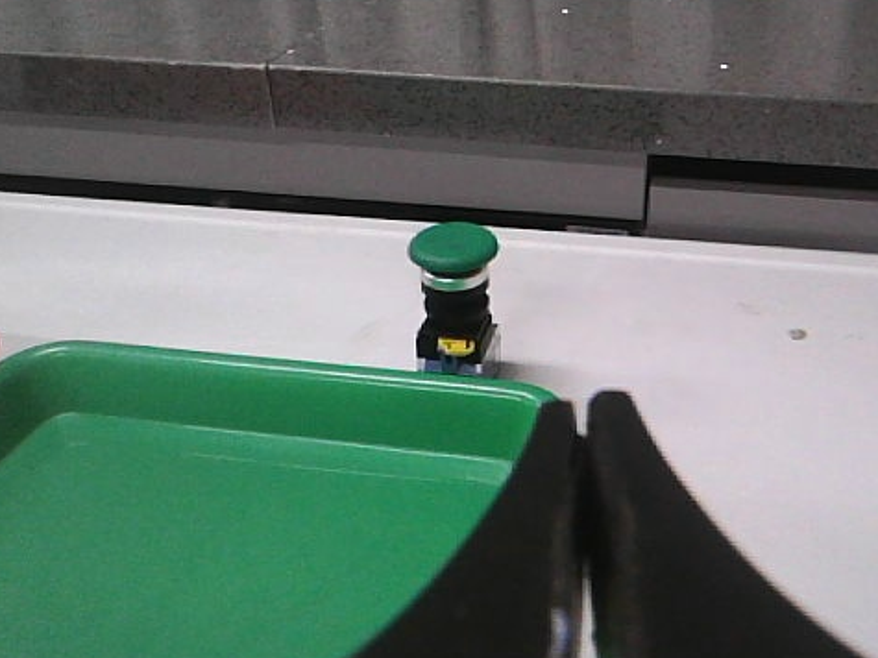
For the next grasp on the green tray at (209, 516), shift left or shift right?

left

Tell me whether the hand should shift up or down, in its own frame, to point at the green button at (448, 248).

down

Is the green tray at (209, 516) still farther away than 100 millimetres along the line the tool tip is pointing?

yep

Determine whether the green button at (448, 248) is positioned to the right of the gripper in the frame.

nope

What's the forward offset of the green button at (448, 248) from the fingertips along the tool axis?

about 0.26 metres

